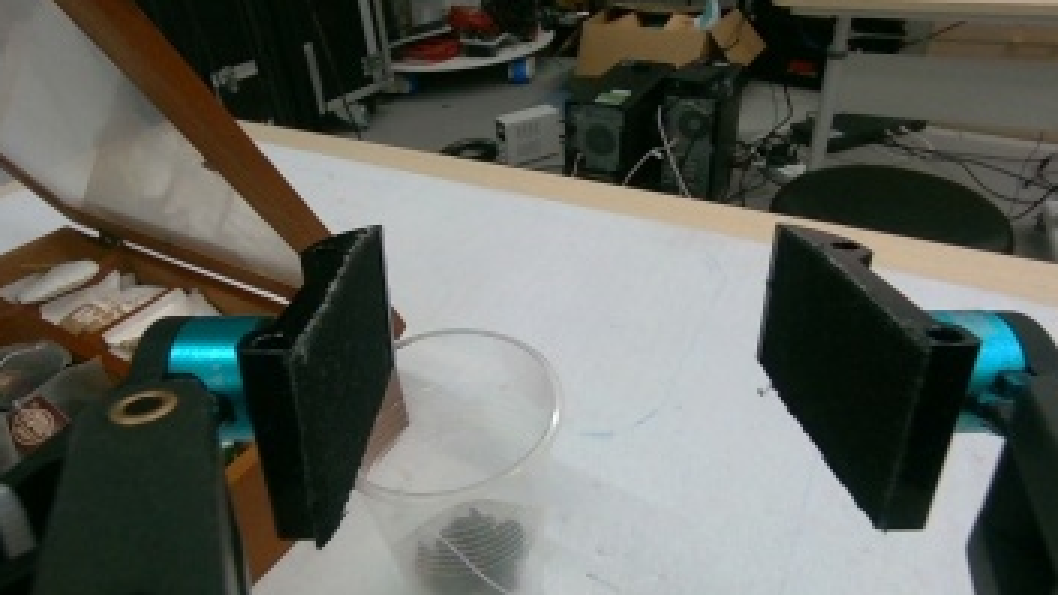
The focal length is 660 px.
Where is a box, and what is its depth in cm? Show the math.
Location: (647, 31)
Endpoints: (582, 42), (753, 29)
Size in pixels = √((753 - 582)² + (42 - 29)²) = 171 px
Actual size ≈ 66.1 cm
Depth = focal length · actual size / size in pixels = 660 · 66.1 / 171 = 255.1 cm
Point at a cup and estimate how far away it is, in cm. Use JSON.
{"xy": [470, 413], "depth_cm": 23.3}
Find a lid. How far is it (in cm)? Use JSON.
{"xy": [139, 166], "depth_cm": 25.9}
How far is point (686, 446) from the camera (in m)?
0.294
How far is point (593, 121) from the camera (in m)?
1.643
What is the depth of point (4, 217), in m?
0.537
